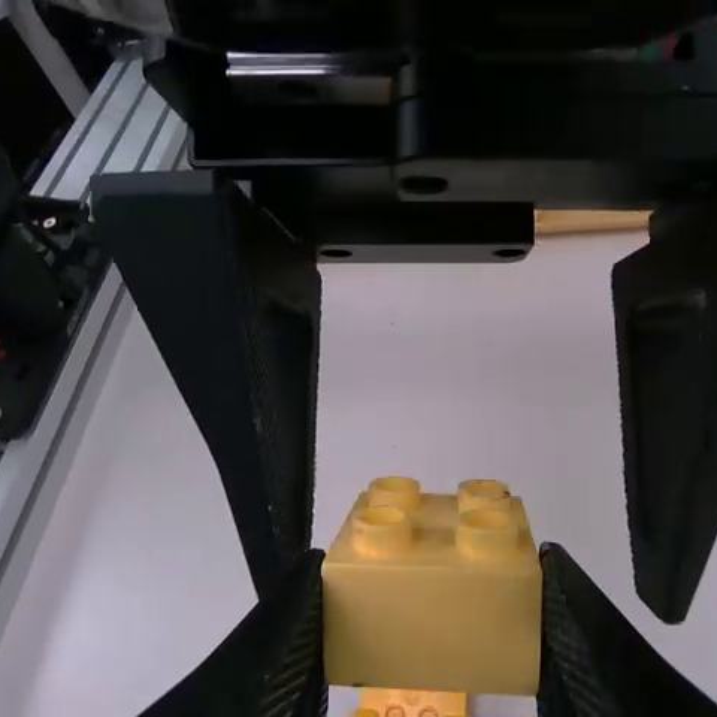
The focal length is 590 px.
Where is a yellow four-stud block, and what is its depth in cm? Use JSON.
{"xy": [433, 634], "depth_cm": 8.3}
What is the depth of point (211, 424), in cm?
9.1
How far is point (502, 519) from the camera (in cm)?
9.3
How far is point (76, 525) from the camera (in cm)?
37.7
